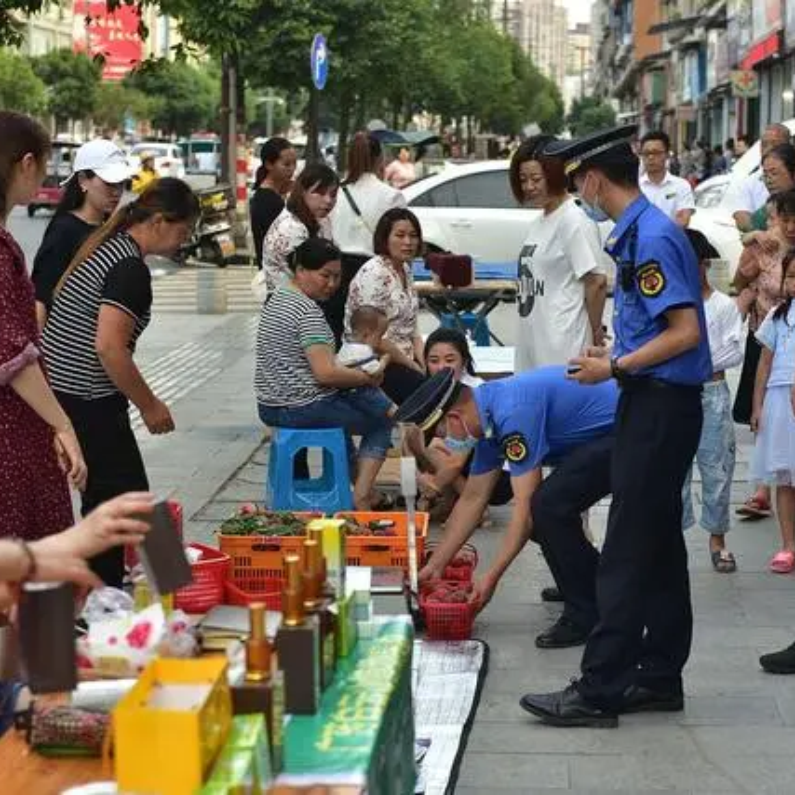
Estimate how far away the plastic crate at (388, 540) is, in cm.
800.0
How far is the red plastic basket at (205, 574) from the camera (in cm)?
647.3
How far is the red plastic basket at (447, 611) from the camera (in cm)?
762.3
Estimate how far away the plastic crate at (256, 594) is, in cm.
655.1
